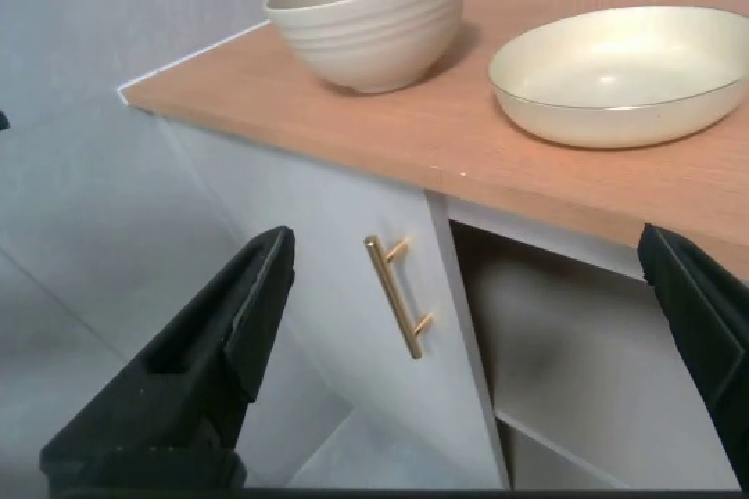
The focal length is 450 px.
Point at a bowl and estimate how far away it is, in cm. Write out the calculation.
Location: (369, 42)
Endpoints: (290, 46), (448, 46)
Size in pixels = 448 - 290 = 158 px
True size: about 11.0 cm
Depth = focal length * true size / size in pixels = 450 * 11.0 / 158 = 31.3 cm
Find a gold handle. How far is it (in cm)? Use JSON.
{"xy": [380, 258], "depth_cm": 34.5}
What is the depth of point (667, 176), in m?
0.207
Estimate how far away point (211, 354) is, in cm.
7.6
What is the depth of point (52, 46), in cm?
45.4
